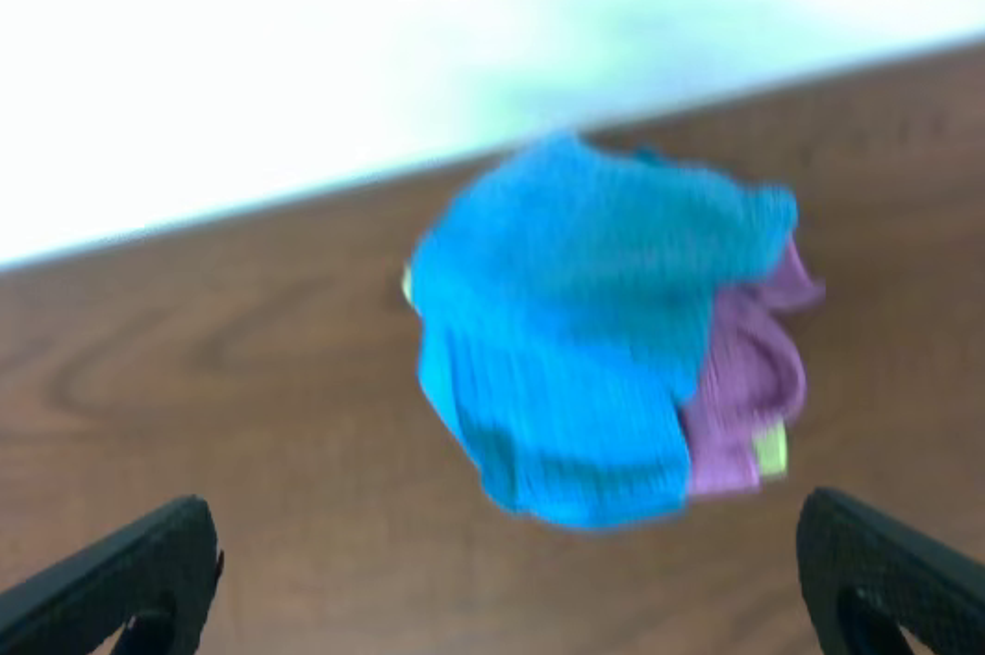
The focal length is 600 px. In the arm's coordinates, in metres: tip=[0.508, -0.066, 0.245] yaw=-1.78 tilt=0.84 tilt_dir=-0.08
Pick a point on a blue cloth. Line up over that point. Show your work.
Blue cloth: pixel (580, 252)
Where the gripper would land: (559, 567)
Error right in the image ~ 0.018 m
Error up in the image ~ 0.136 m
Image right, in the arm's axes = (cos(yaw), sin(yaw)) = (cos(-1.78), sin(-1.78)) = (-0.208, -0.978)
Image up, in the arm's axes = (-sin(yaw), cos(yaw)) = (0.978, -0.208)
Move = error right * image right + error up * image up = 0.018 * (-0.208, -0.978) + 0.136 * (0.978, -0.208) = (0.129, -0.046) m
New position = tip + move = (0.508, -0.066) + (0.129, -0.046) = (0.637, -0.112) m
Length of the move = sqrt(0.129**2 + (-0.046)**2) = 0.137 m
Lined up to begin with (within 0.02 m)? 0.137 >= 0.02, so no
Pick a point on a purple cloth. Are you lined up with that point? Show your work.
Purple cloth: pixel (748, 398)
Where the gripper would land: (559, 567)
Error right in the image ~ 0.093 m
Error up in the image ~ 0.073 m
Image right, in the arm's axes = (cos(yaw), sin(yaw)) = (cos(-1.78), sin(-1.78)) = (-0.208, -0.978)
Image up, in the arm's axes = (-sin(yaw), cos(yaw)) = (0.978, -0.208)
Move = error right * image right + error up * image up = 0.093 * (-0.208, -0.978) + 0.073 * (0.978, -0.208) = (0.052, -0.106) m
New position = tip + move = (0.508, -0.066) + (0.052, -0.106) = (0.560, -0.172) m
Length of the move = sqrt(0.052**2 + (-0.106)**2) = 0.118 m
Lined up (within 0.02 m)? 0.118 >= 0.02, so no
